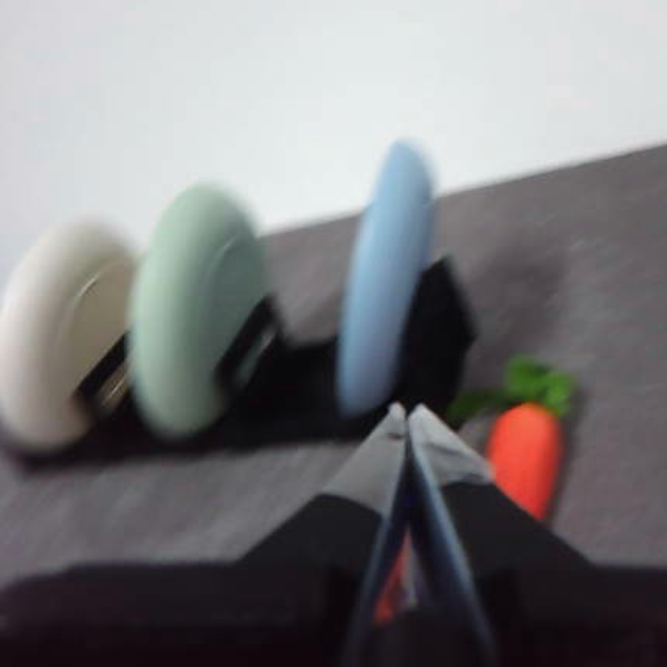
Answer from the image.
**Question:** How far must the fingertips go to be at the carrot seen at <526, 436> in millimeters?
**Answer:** 285

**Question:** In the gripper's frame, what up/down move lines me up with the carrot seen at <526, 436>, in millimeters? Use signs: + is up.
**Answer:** -151

